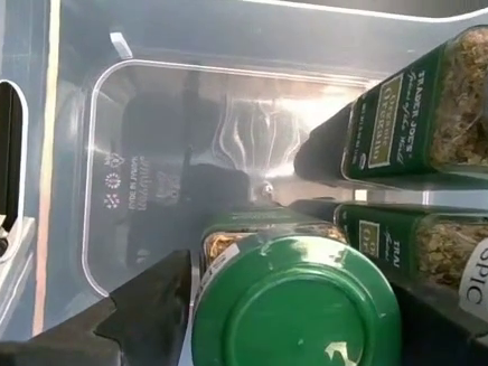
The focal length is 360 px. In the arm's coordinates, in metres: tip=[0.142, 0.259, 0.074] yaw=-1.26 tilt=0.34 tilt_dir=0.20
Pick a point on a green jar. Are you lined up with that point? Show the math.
Green jar: at (292, 328)
Where the gripper would land: (272, 265)
Gap right in the picture ≈ -0.001 m
Gap up in the picture ≈ -0.005 m
Picture right, in the arm's axes = (cos(yaw), sin(yaw)) = (cos(-1.26), sin(-1.26)) = (0.306, -0.952)
Picture up, in the arm's axes = (-sin(yaw), cos(yaw)) = (0.952, 0.306)
Move = gap right * picture right + gap up * picture up = -0.001 * (0.306, -0.952) + (-0.005) * (0.952, 0.306) = (-0.005, -0.001) m
Target = tip + move = (0.142, 0.259) + (-0.005, -0.001) = (0.137, 0.258) m
Distance to move = sqrt((-0.005)^2 + (-0.001)^2) = 0.005 m
Lined up (within 0.02 m)? 0.005 < 0.02, so yes
